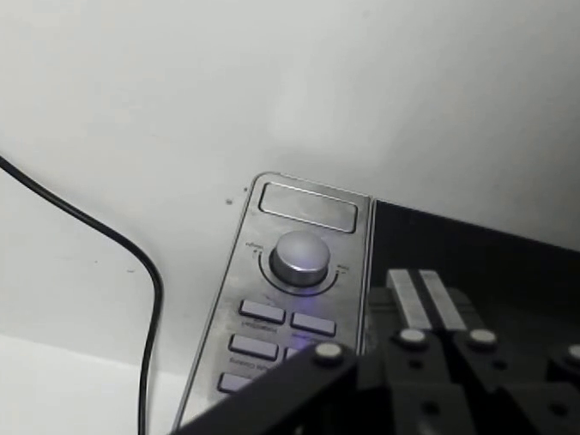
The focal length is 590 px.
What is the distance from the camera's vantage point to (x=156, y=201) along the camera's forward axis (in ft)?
1.413

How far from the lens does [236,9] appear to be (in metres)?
0.322

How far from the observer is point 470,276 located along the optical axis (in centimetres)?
34.5

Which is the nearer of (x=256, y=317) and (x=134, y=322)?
(x=256, y=317)

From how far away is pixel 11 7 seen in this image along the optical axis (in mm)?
342

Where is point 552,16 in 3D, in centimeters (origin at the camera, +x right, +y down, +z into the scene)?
(13.3, -10.1, 29.9)

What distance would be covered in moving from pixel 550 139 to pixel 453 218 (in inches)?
3.24

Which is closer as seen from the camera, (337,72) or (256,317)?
(256,317)

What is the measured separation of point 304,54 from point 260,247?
111 mm

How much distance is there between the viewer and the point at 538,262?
0.366 metres

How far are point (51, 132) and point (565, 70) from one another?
0.321 meters

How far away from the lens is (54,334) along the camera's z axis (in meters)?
0.578

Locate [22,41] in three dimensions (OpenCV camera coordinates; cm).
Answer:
(-15.9, -10.4, 35.6)

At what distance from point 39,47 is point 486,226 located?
0.975 ft

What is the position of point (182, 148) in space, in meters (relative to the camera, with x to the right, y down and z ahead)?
(-0.071, -0.046, 0.393)

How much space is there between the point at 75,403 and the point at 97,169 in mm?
265

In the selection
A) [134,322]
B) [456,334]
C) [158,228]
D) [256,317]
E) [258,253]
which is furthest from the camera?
[134,322]

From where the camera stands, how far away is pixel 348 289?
319mm

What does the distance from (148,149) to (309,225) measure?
0.128 meters

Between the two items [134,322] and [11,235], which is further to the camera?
[134,322]

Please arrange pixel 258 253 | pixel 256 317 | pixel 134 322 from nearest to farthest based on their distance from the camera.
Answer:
pixel 256 317
pixel 258 253
pixel 134 322

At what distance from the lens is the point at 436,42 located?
0.317m

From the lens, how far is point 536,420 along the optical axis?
9.2 centimetres
